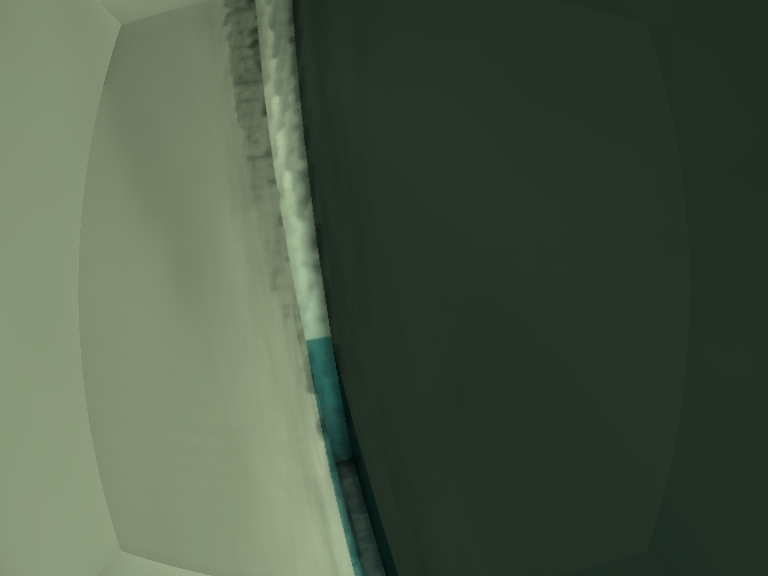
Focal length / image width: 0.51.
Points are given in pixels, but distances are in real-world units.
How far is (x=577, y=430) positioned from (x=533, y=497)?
0.052 meters

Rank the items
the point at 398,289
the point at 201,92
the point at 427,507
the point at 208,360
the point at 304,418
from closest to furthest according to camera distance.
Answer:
the point at 208,360 < the point at 201,92 < the point at 398,289 < the point at 427,507 < the point at 304,418

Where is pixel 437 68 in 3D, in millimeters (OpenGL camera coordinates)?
(24, 98, -154)

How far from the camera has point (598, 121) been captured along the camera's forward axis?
76 mm

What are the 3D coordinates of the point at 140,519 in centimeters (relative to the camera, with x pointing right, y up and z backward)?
(-5.5, -5.3, -6.5)

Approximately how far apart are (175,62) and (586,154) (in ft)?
0.598

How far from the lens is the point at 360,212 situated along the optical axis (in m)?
0.414

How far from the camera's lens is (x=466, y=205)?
158 mm

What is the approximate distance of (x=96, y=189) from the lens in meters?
0.076

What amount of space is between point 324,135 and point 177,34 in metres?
0.506

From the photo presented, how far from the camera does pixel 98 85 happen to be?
0.245 ft

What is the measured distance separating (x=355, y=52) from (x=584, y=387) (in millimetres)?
319

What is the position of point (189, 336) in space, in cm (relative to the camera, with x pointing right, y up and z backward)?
(-7.6, -1.9, -13.9)

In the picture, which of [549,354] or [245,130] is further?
[245,130]

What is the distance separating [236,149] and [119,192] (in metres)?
0.298

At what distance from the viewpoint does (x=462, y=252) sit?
6.75 inches

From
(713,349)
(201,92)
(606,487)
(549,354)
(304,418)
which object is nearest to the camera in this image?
(713,349)

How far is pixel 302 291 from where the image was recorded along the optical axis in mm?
1622

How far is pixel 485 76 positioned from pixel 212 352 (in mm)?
163

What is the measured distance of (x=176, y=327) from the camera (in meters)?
0.126

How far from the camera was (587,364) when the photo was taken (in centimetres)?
9.7

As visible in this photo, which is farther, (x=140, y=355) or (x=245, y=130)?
(x=245, y=130)

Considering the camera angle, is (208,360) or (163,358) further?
(208,360)
